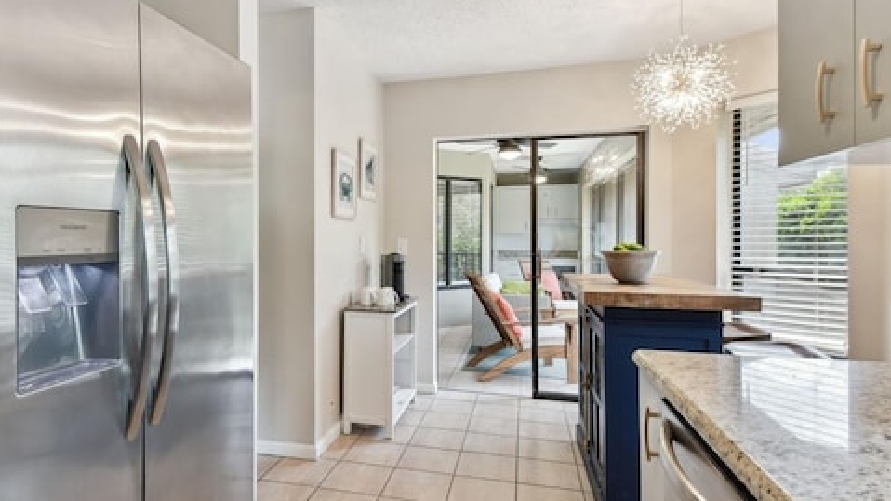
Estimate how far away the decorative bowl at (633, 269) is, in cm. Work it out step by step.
Endpoints: (603, 257), (657, 255)
True span ≈ 26.2 cm
Span in pixels = √((657 − 603)² + (257 − 255)²) = 54 px
Focal length ≈ 500 px
Distance = focal length × true span / span in pixels = 500 × 26.2 / 54 = 242.6 cm
